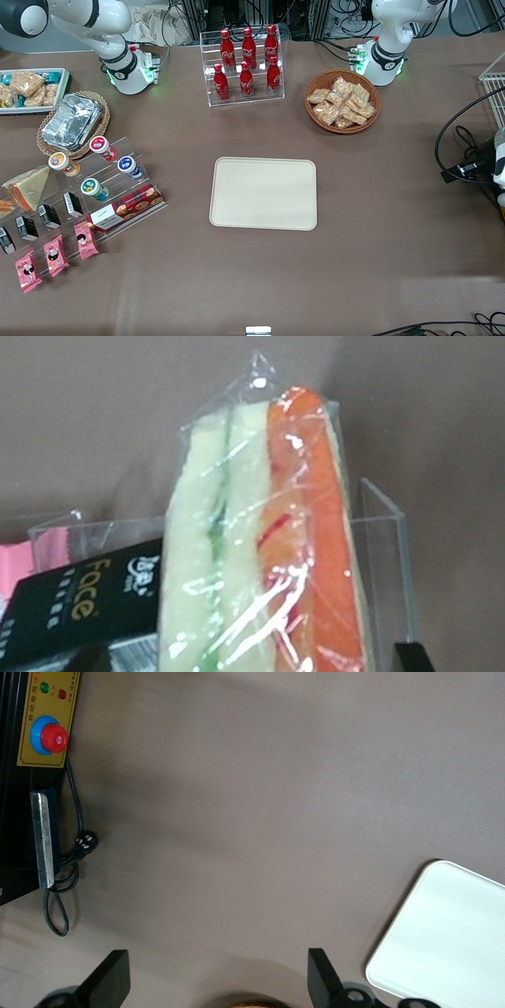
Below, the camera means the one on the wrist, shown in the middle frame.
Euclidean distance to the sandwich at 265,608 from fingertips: 0.9 in
